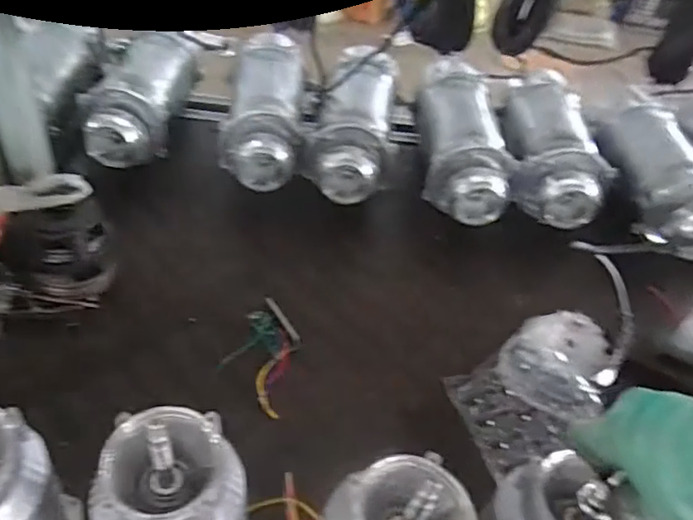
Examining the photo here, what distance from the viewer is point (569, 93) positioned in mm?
1139

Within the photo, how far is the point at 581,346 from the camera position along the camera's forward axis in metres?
0.763

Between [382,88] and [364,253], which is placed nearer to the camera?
[364,253]

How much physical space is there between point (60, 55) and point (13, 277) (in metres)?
0.470

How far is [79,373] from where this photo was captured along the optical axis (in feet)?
2.237

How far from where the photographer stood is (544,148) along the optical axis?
1.023 meters

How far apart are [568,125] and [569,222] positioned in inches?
8.26

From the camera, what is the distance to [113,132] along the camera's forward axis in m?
0.885

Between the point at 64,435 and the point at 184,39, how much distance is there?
77.8cm

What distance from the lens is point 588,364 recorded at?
0.746 m

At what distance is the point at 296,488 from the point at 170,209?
21.23 inches

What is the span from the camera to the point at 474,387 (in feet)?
2.474

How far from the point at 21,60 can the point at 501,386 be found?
0.733 meters

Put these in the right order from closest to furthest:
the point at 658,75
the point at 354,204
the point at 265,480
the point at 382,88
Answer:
1. the point at 265,480
2. the point at 658,75
3. the point at 354,204
4. the point at 382,88

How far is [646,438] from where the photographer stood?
1.212ft

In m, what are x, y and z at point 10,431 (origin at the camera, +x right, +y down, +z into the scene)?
(-0.256, 0.131, 0.422)

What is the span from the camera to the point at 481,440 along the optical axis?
0.710 m

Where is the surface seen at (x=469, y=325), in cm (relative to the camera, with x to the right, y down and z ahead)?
(18.8, 10.0, 90.5)

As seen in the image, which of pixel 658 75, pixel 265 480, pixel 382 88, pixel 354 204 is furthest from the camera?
pixel 382 88

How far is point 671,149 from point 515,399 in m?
0.608

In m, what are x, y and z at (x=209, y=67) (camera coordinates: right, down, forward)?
(-0.272, -0.383, 1.131)

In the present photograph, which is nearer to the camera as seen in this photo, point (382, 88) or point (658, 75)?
point (658, 75)

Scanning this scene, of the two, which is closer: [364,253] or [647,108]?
[364,253]
